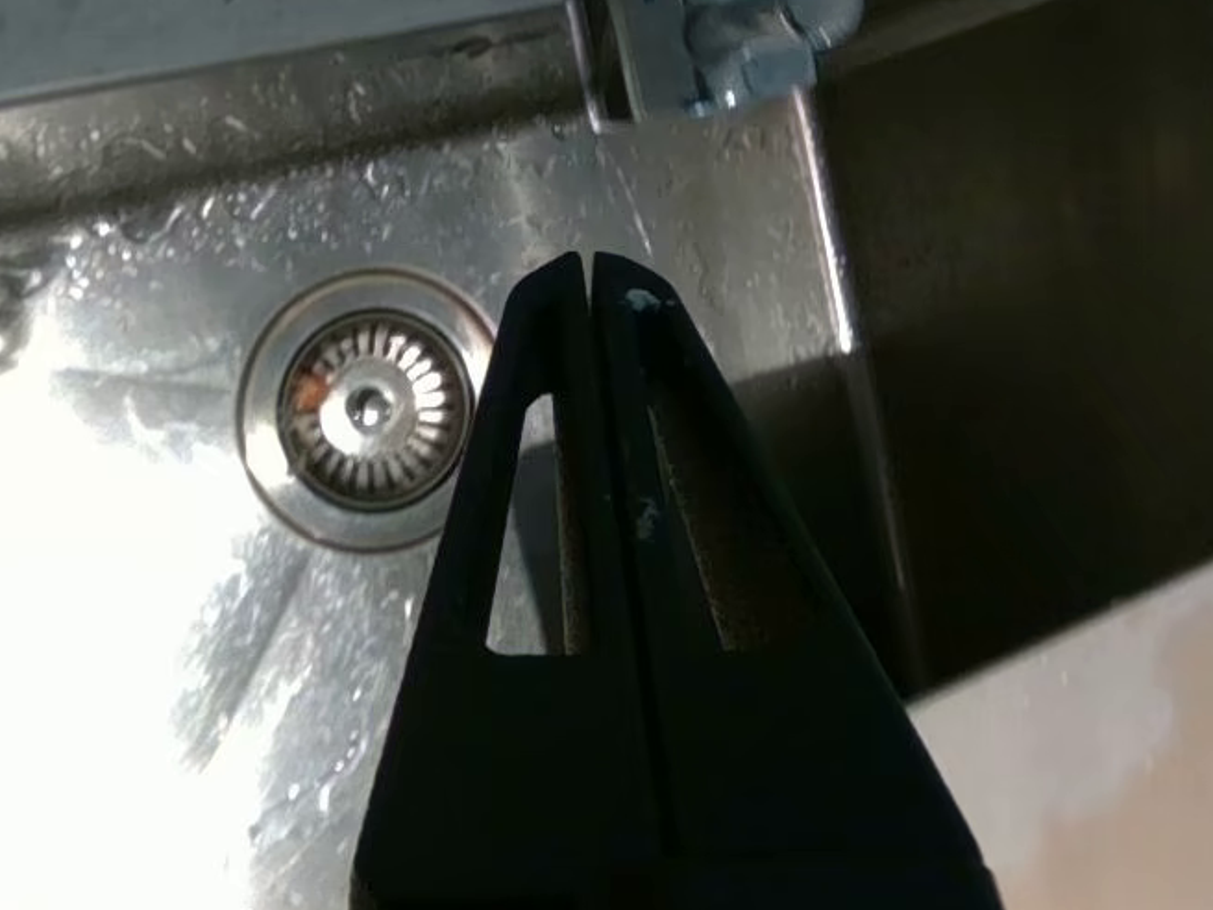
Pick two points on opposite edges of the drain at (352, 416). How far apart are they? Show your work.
True size ≈ 10.8 cm
Opposite edges: (319, 540), (391, 272)
Apparent size = sqrt((391 - 319)^2 + (540 - 272)^2) = 278 px
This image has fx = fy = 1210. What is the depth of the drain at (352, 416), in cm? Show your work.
Distance from the camera = focal length * true size / apparent size = 1210 * 10.8 / 278 = 47.0 cm
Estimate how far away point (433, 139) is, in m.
0.476
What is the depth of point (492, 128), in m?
0.486
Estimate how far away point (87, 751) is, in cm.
43.2
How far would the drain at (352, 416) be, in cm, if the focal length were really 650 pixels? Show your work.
Distance from the camera = focal length * true size / apparent size = 650 * 10.8 / 278 = 25.3 cm
